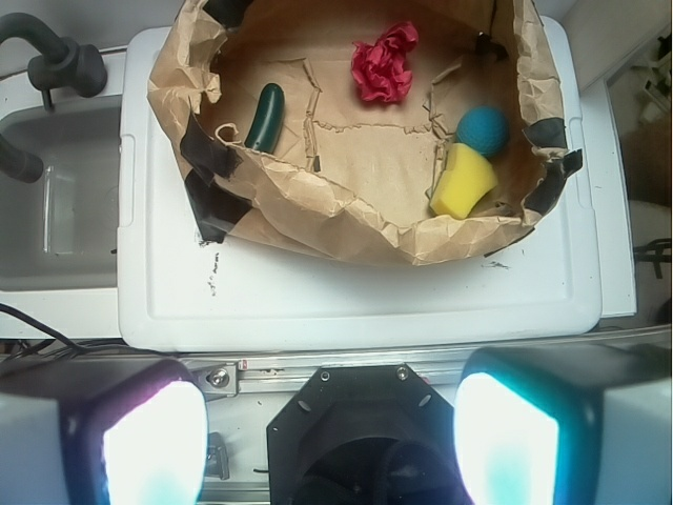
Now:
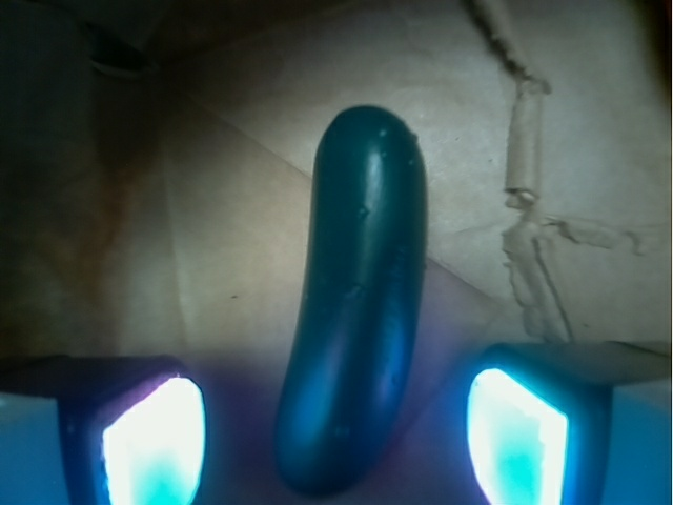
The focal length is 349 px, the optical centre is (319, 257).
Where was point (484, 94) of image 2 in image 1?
[300, 91]
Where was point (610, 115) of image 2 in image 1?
[331, 101]
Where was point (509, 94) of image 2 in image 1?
[307, 92]
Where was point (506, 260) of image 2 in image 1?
[299, 133]
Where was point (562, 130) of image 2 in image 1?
[318, 103]
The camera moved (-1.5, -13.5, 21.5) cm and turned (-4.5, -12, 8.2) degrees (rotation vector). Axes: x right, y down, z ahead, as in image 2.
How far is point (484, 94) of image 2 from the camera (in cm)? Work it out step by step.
Same point in image 1: (300, 91)
Lens distortion: small
Corrected for the turn = (300, 91) rotated by (4.5, 12, -8.2) degrees = (347, 55)
Disparity in x = 347 − 484 = -137 px
Pixels from centre = 347 − 319 = 28 px
Depth = (focal length × move right − pixels from centre × move ahead) ÷ disparity = (349 × (-1.5) − 28 × 21.5) ÷ (-137) = (-523.5 − 602) ÷ (-137) = -1125.5 ÷ (-137) = 8.2 cm
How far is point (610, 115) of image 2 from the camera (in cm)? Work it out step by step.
Same point in image 1: (331, 101)
Lens distortion: too large to triangulate
Estimated depth ≈ 7.3 cm
